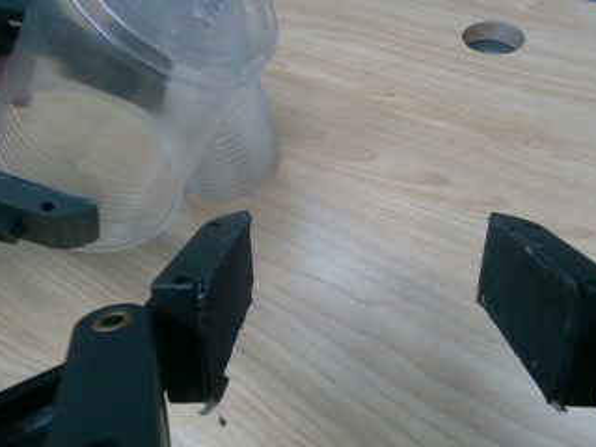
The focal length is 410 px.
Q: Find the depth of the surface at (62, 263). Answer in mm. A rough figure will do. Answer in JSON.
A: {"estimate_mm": 256}
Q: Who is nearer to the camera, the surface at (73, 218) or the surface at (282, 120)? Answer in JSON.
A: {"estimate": "surface at (73, 218)"}
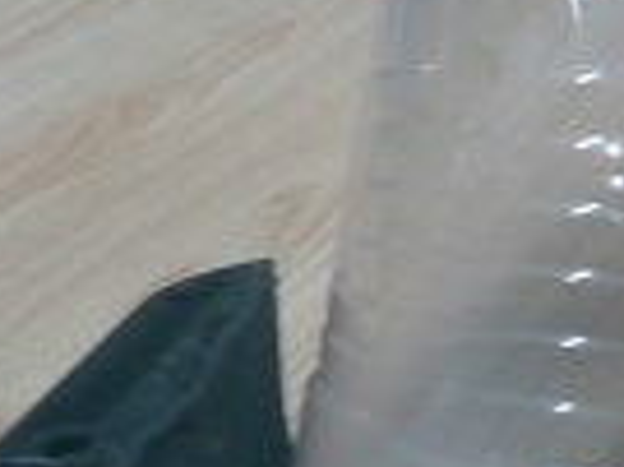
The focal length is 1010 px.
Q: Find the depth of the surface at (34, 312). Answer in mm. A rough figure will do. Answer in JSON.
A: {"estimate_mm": 232}
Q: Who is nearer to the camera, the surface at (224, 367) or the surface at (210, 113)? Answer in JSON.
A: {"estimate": "surface at (224, 367)"}
